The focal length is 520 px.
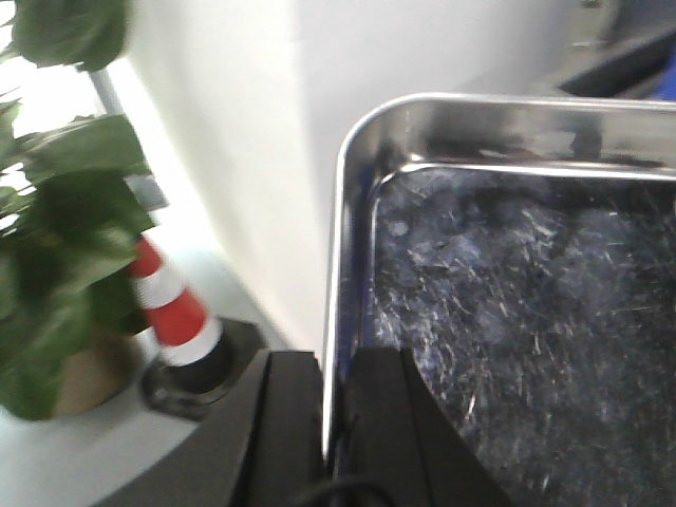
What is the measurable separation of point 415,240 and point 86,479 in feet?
3.423

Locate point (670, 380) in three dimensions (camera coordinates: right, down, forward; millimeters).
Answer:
(107, 47, 163)

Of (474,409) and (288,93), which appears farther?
(288,93)

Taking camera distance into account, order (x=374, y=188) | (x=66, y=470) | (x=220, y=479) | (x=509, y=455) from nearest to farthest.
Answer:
1. (x=220, y=479)
2. (x=509, y=455)
3. (x=374, y=188)
4. (x=66, y=470)

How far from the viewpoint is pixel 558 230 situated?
0.567ft

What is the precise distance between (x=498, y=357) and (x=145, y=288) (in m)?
0.895

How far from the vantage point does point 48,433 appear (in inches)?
42.03

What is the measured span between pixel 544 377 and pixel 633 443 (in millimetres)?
31

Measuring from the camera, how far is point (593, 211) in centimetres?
17.9

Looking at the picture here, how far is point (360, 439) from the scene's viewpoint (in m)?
0.082

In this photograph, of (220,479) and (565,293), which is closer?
(220,479)

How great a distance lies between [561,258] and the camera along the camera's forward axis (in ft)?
0.550

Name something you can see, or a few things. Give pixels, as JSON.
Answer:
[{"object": "plant", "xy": [53, 265]}]

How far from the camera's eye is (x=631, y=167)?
191 mm

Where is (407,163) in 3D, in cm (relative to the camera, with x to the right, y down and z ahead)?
(3.1, -2.6, 20.2)

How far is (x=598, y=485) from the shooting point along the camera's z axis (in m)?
0.146

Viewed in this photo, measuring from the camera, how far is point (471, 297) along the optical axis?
16.2 cm

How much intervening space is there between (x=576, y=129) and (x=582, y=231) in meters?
0.039
